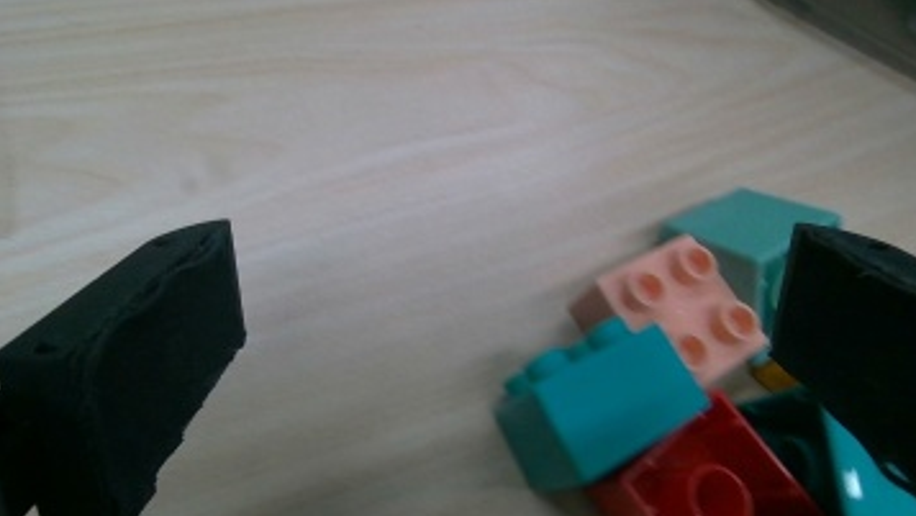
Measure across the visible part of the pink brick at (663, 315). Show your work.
Actual size: about 3.1 cm
Edge pixels: (627, 266), (714, 384)
Size in pixels = sqrt((714 - 627)^2 + (384 - 266)^2) = 147 px
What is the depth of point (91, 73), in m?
0.157
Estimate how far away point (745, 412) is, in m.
0.137
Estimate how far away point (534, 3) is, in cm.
20.3
